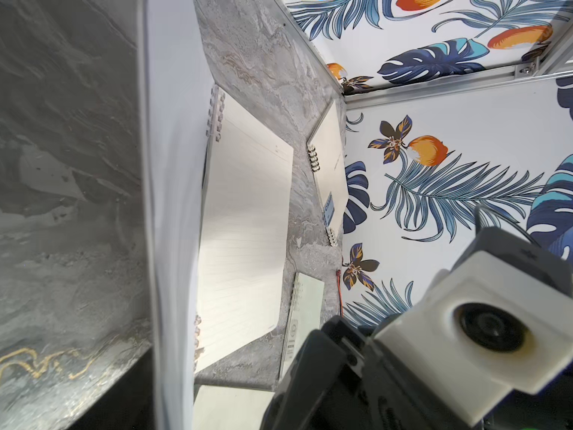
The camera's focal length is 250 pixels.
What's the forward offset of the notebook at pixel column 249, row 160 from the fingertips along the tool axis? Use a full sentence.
The gripper's remaining advance to be level with the notebook at pixel column 249, row 160 is 23.9cm.

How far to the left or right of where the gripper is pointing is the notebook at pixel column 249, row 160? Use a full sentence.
The lateral shift required before the jaws line up with the notebook at pixel column 249, row 160 is 2.5cm left.

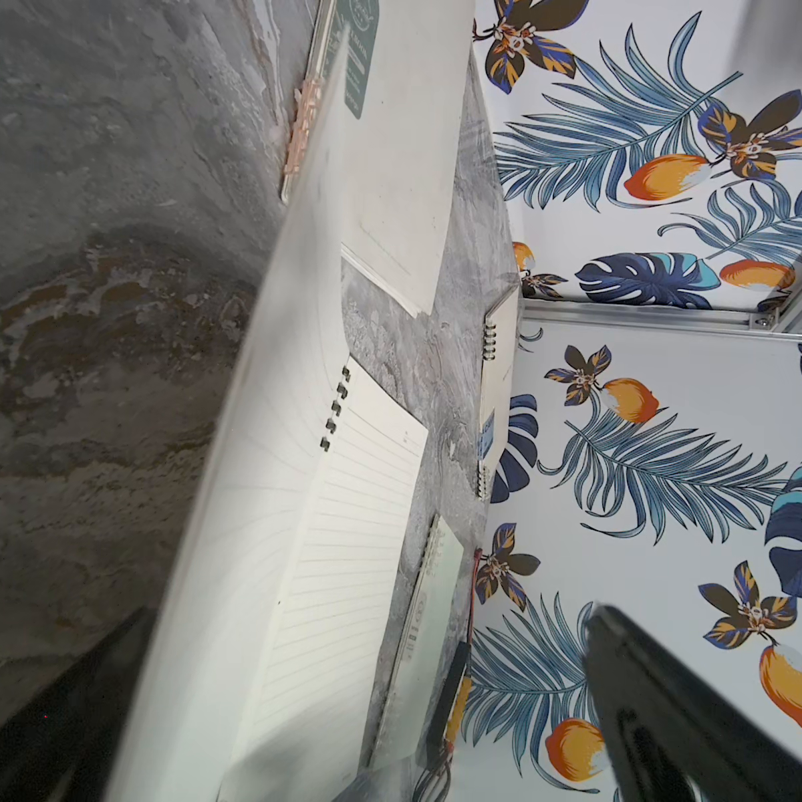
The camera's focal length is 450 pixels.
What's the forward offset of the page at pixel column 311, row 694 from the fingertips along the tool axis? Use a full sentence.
The gripper's remaining advance to be level with the page at pixel column 311, row 694 is 10.5cm.

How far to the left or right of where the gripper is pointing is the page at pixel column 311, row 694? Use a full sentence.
The lateral shift required before the jaws line up with the page at pixel column 311, row 694 is 4.3cm left.

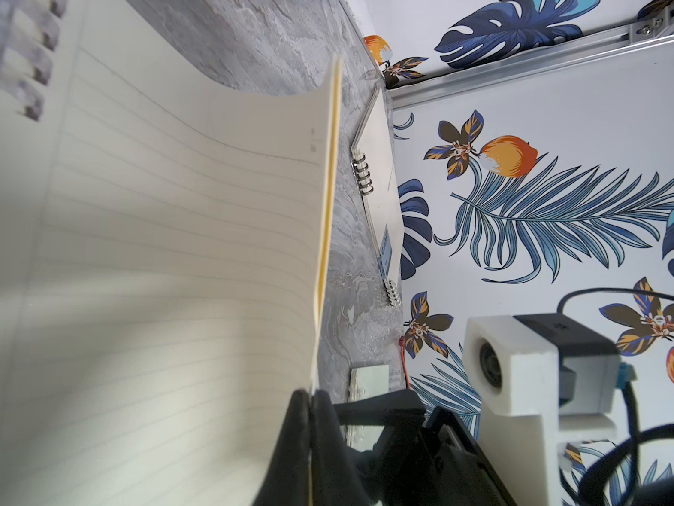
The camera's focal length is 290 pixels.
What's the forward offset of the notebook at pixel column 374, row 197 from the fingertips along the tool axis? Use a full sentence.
The gripper's remaining advance to be level with the notebook at pixel column 374, row 197 is 30.2cm.

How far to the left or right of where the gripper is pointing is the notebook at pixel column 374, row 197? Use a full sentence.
The lateral shift required before the jaws line up with the notebook at pixel column 374, row 197 is 8.1cm right.

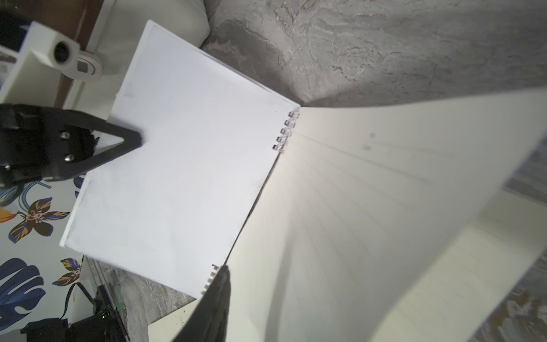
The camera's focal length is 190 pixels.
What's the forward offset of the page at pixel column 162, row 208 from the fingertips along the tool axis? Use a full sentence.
The gripper's remaining advance to be level with the page at pixel column 162, row 208 is 12.3cm.

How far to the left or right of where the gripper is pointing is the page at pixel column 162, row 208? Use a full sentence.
The lateral shift required before the jaws line up with the page at pixel column 162, row 208 is 12.7cm left.

